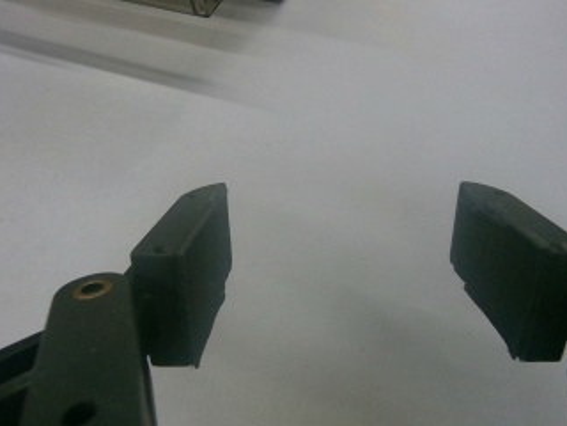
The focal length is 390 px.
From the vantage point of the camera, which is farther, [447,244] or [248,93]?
[248,93]

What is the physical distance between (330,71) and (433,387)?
0.524 ft

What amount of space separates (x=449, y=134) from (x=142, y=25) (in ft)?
0.63

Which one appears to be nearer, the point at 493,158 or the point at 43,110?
the point at 493,158

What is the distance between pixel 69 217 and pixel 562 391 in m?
0.19

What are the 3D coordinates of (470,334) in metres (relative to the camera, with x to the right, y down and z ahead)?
(0.062, 0.040, 0.122)

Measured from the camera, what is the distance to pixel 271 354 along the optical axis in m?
0.12

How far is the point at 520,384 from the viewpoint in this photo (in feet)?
0.37

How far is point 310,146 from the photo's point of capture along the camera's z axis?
17.4 cm

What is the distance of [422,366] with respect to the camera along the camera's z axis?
0.389ft

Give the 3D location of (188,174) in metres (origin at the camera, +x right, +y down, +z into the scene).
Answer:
(-0.040, -0.016, 0.170)

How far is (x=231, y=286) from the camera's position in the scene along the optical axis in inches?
5.45

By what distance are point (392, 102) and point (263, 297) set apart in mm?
117

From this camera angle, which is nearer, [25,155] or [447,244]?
[447,244]

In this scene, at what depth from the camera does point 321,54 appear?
0.706 feet

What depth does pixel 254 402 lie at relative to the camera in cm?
11.7

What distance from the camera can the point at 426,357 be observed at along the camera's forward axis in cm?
12.0

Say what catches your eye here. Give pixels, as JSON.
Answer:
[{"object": "box", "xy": [179, 6]}]
